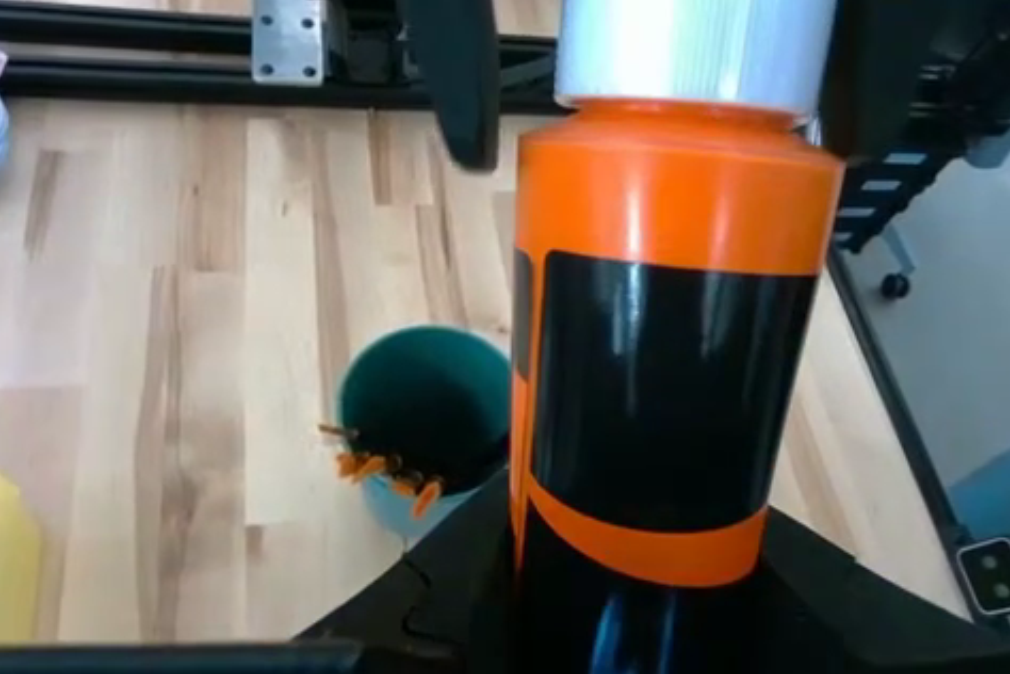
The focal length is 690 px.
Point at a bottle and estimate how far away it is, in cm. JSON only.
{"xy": [676, 186], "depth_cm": 6.1}
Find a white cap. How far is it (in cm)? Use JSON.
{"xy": [680, 45], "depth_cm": 6.1}
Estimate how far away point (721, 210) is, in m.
0.062
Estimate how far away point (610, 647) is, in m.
0.076
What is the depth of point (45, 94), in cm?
47.6
